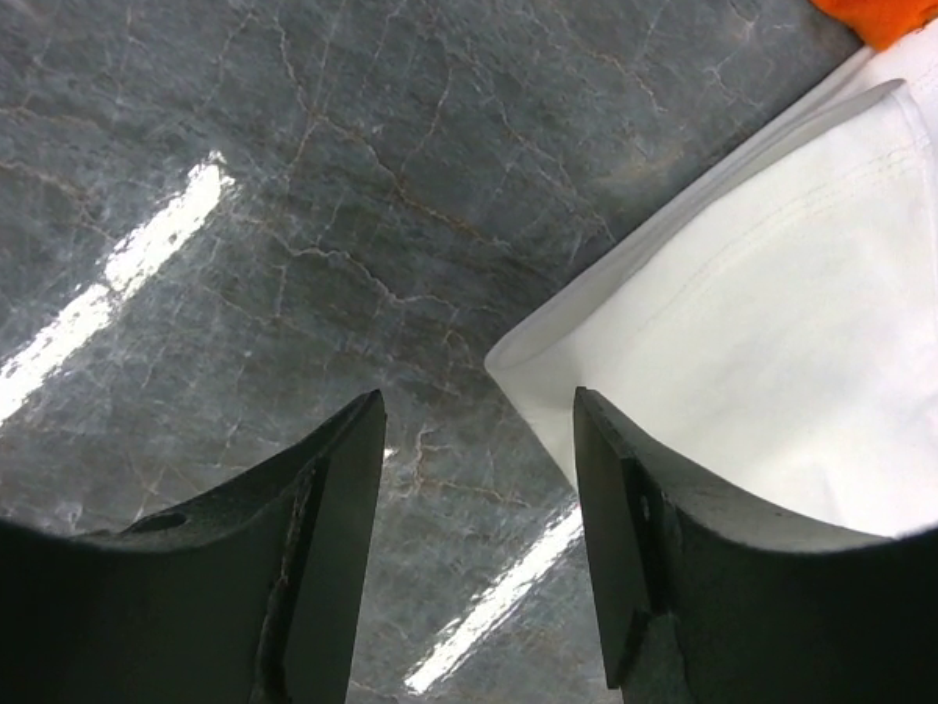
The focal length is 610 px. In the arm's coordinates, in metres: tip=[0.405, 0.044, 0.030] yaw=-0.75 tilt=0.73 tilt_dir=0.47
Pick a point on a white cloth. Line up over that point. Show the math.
White cloth: at (782, 324)
Going straight down, the gripper lands at: (458, 387)
Error right in the image ≈ 0.102 m
Error up in the image ≈ 0.012 m
Image right, in the arm's axes = (cos(yaw), sin(yaw)) = (cos(-0.75), sin(-0.75)) = (0.732, -0.682)
Image up, in the arm's axes = (-sin(yaw), cos(yaw)) = (0.682, 0.732)
Move = error right * image right + error up * image up = 0.102 * (0.732, -0.682) + 0.012 * (0.682, 0.732) = (0.083, -0.061) m
Target = tip + move = (0.405, 0.044) + (0.083, -0.061) = (0.488, -0.017) m
Length of the move = sqrt(0.083^2 + (-0.061)^2) = 0.103 m
Lined up before moving (within 0.02 m)? 0.103 >= 0.02, so no
